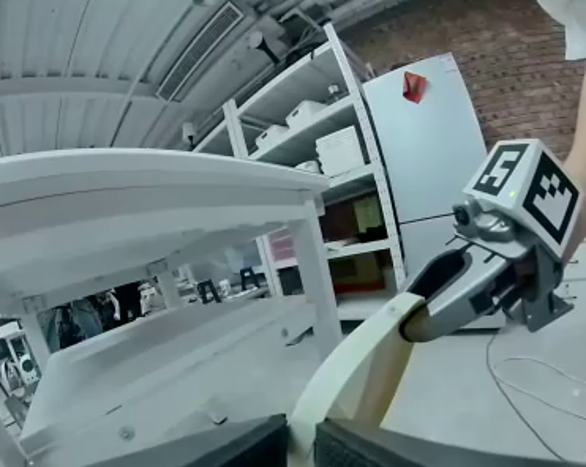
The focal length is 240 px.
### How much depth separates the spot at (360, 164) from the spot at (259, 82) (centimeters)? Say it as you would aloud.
One hundred thirteen centimetres.

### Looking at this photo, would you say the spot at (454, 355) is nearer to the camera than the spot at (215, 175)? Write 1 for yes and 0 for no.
0

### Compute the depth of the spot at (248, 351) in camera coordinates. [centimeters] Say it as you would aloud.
Thirty centimetres.

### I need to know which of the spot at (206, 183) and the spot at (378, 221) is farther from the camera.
The spot at (378, 221).

